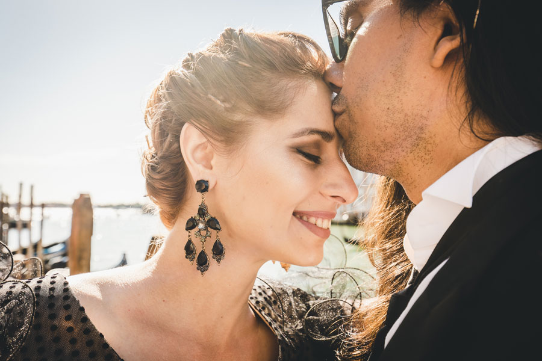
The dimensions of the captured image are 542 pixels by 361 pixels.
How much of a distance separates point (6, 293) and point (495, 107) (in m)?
2.49

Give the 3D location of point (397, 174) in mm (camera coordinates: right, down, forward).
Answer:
(733, -33, 2084)

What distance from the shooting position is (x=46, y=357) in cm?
168

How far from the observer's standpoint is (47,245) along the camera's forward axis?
12211 millimetres

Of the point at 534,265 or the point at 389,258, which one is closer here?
the point at 534,265

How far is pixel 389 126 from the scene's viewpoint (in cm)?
195

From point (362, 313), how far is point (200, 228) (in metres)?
1.33

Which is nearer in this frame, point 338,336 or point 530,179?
point 530,179

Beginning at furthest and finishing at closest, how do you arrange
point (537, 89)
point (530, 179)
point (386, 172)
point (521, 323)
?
1. point (386, 172)
2. point (537, 89)
3. point (530, 179)
4. point (521, 323)

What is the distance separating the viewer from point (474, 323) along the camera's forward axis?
1.02 m

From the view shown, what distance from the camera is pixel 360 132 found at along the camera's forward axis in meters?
2.06

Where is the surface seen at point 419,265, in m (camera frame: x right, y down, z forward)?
(0.74, 0.42, 1.78)

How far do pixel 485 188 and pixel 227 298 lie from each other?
1.46 metres

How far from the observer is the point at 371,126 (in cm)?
203

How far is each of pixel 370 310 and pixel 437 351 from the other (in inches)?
58.3

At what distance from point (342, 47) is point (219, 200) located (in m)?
1.20

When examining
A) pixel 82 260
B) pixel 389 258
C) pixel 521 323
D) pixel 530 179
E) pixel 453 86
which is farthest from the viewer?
pixel 82 260

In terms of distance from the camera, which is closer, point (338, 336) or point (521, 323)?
point (521, 323)

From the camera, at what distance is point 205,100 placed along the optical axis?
2041 millimetres

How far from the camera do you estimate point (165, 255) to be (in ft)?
6.86

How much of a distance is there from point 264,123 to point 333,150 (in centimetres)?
45

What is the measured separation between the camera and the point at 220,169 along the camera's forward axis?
2.04 metres

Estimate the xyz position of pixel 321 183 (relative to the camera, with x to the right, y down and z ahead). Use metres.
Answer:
(0.29, 0.02, 2.03)
